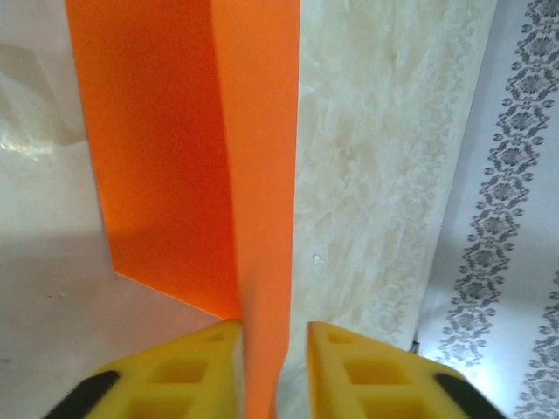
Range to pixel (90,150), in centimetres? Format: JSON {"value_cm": 9.0}
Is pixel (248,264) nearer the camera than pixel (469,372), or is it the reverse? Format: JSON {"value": "pixel (248,264)"}
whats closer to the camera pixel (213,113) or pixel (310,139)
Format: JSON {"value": "pixel (213,113)"}
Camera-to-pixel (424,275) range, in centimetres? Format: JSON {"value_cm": 54.2}
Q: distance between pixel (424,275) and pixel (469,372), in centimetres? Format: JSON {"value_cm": 22.6}
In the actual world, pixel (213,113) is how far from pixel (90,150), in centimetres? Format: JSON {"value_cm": 3.7}
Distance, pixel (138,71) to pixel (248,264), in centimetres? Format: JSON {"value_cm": 5.7}
